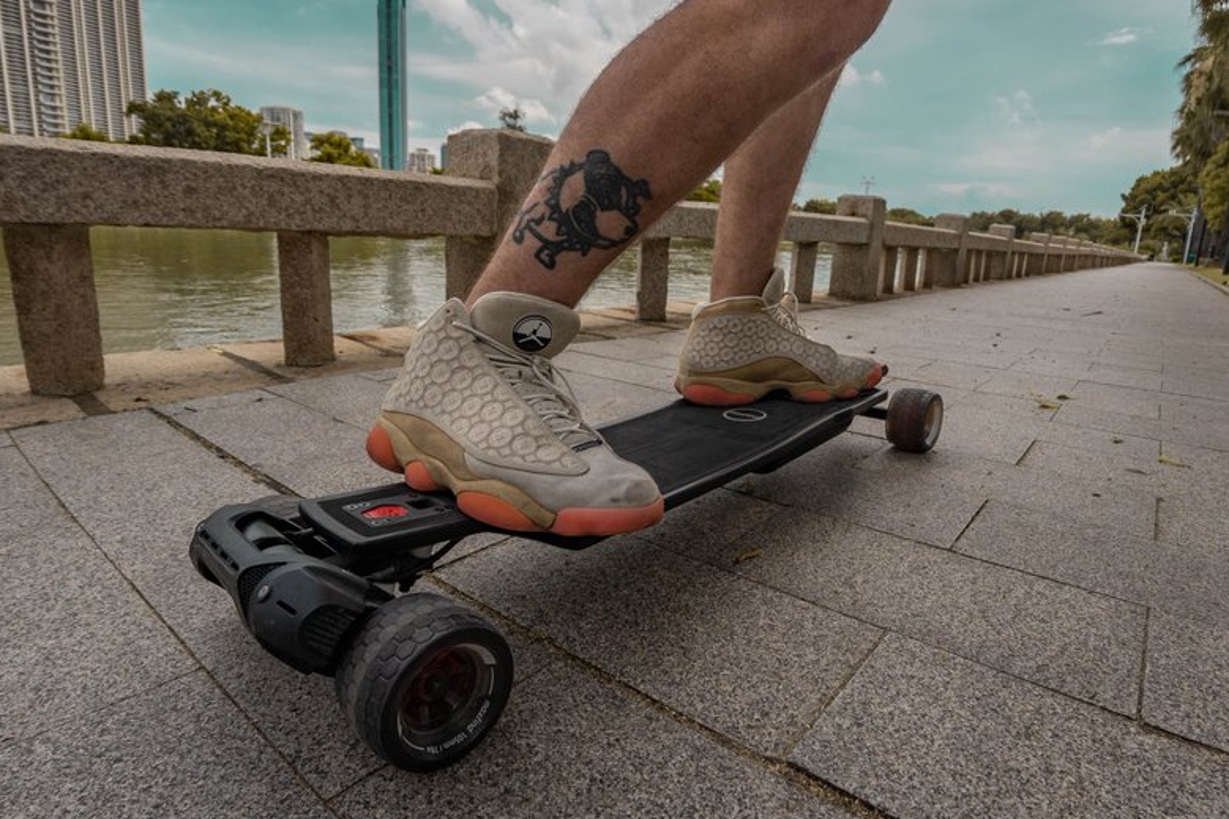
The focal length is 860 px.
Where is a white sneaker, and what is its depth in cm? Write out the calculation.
Location: (508, 425)
Endpoints: (414, 341), (633, 531)
Size in pixels = √((633 - 414)² + (531 - 341)²) = 290 px
Physical size ≈ 26.3 cm
Distance = focal length · physical size / size in pixels = 860 · 26.3 / 290 = 78.0 cm
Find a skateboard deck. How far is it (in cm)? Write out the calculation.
Location: (635, 441)
Endpoints: (322, 526), (879, 406)
Size in pixels = √((879 - 322)² + (526 - 406)²) = 570 px
Physical size ≈ 66.7 cm
Distance = focal length · physical size / size in pixels = 860 · 66.7 / 570 = 100.6 cm
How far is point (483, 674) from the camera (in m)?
0.614
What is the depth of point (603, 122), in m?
0.818
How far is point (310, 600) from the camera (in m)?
0.596
